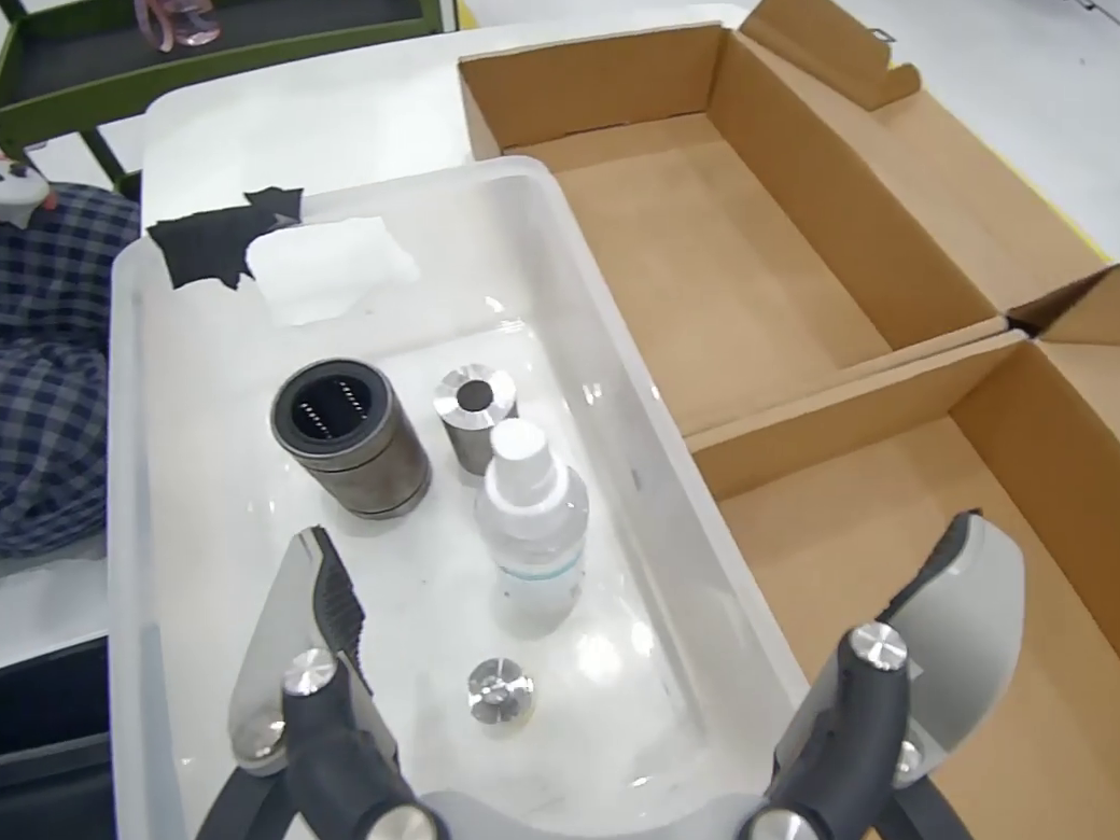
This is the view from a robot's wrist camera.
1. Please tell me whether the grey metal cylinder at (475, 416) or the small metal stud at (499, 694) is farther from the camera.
the grey metal cylinder
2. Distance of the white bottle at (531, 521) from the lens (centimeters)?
17.3cm
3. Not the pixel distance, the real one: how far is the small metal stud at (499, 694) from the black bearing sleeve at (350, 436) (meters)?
0.121m
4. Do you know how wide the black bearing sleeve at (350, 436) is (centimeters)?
4.9cm
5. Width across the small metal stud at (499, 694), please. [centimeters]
2.4cm
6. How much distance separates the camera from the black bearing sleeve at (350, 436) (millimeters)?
214mm
